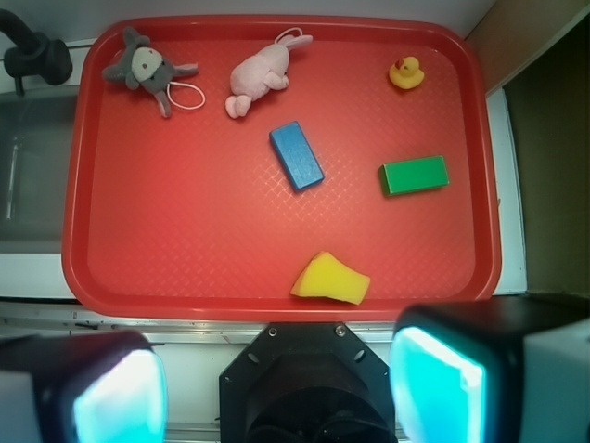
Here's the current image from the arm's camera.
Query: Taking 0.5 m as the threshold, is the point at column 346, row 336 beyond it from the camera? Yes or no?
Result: no
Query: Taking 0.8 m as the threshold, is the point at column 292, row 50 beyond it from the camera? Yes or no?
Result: no
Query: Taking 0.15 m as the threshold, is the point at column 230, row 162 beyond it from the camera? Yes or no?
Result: yes
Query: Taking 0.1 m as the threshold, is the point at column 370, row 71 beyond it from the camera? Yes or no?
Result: yes
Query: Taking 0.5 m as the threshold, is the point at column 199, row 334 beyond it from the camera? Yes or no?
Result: no
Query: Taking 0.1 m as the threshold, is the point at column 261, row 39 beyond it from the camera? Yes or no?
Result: yes
